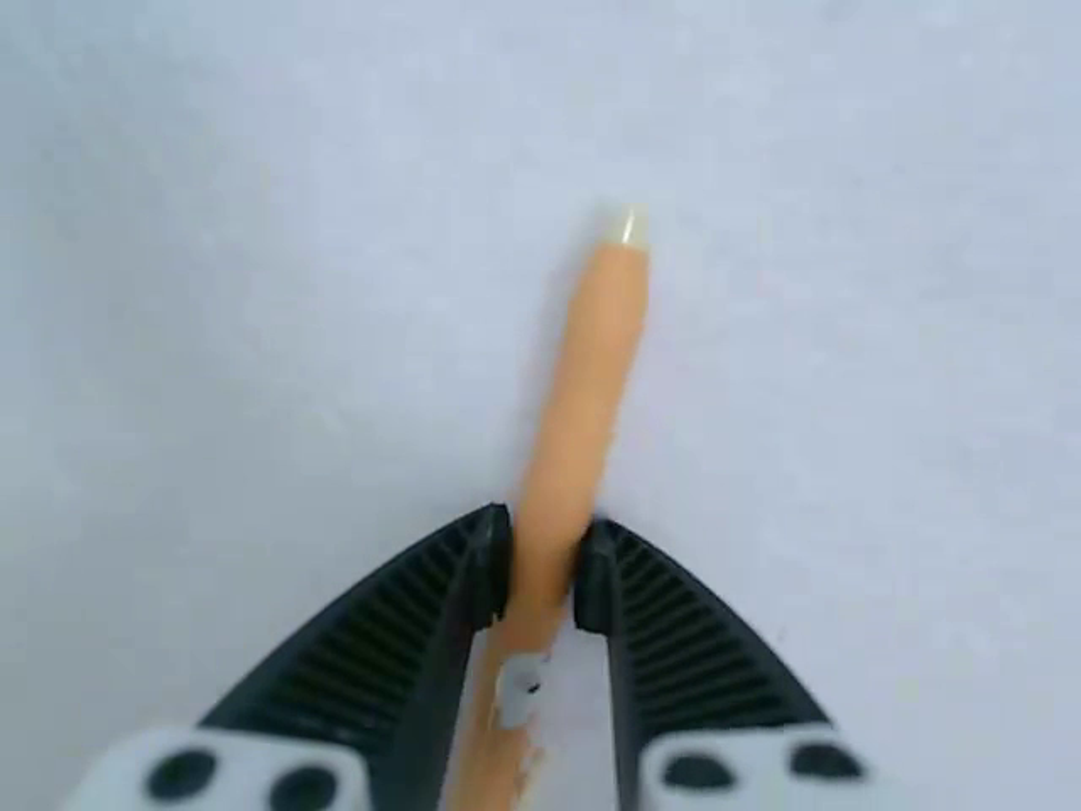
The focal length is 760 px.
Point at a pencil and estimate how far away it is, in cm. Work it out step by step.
Position in the image: (605, 313)
Edges: (519, 504), (588, 521)
Size in pixels = √((588 − 519)² + (521 − 504)²) = 71 px
True size ≈ 1.2 cm
Depth = focal length × true size ÷ size in pixels = 760 × 1.2 ÷ 71 = 12.8 cm
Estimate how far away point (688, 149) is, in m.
0.13
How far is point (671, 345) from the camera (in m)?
0.14
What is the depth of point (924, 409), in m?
0.14
